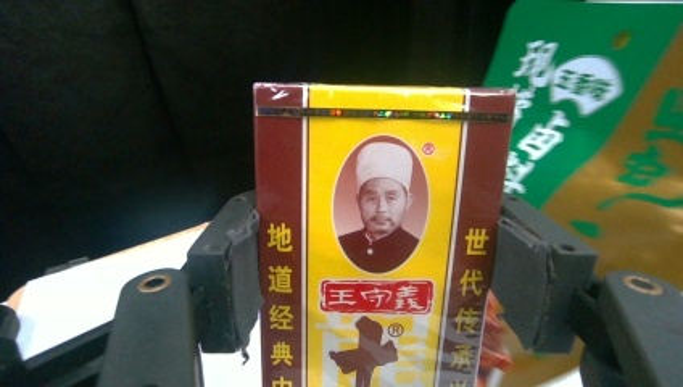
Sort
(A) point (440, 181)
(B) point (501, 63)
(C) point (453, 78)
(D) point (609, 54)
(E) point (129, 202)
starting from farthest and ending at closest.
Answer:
1. (C) point (453, 78)
2. (E) point (129, 202)
3. (B) point (501, 63)
4. (D) point (609, 54)
5. (A) point (440, 181)

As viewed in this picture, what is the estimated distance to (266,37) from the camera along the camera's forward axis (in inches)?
42.52

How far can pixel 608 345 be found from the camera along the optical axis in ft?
0.197

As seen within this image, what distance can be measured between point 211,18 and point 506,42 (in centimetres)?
100.0

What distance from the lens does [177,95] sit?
3.399 feet

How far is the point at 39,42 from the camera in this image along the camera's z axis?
82.2 cm

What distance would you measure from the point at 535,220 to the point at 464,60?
4.537 ft

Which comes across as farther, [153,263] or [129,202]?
[129,202]

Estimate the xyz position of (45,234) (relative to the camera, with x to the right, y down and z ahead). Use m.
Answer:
(-0.861, 0.121, 1.014)

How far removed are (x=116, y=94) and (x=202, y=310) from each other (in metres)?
1.096

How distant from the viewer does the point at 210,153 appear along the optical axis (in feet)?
3.833

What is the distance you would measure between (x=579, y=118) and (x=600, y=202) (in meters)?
0.039

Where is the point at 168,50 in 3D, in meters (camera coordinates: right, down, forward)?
(-0.483, -0.398, 0.974)

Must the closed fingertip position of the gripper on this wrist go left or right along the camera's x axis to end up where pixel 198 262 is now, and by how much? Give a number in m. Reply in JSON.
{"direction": "left", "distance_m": 0.037}

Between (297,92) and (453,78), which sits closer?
(297,92)

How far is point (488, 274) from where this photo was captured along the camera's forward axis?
87 mm

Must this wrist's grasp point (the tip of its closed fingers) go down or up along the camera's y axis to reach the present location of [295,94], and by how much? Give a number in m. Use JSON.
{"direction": "up", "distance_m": 0.028}

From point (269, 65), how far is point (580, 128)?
1.093 meters

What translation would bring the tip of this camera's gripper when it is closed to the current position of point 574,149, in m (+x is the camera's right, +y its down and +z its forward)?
(0.095, -0.026, 0.043)

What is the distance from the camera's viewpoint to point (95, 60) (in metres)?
0.893

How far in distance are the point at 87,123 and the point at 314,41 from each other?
0.707 metres

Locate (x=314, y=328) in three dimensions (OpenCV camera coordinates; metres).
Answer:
(-0.007, 0.035, 0.090)

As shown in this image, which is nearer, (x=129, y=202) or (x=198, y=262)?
(x=198, y=262)

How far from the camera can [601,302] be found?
2.46 inches

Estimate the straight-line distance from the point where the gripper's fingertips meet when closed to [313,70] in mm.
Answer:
1169

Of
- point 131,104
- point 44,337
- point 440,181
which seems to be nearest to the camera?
point 440,181

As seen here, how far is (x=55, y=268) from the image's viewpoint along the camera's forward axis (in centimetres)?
37.1
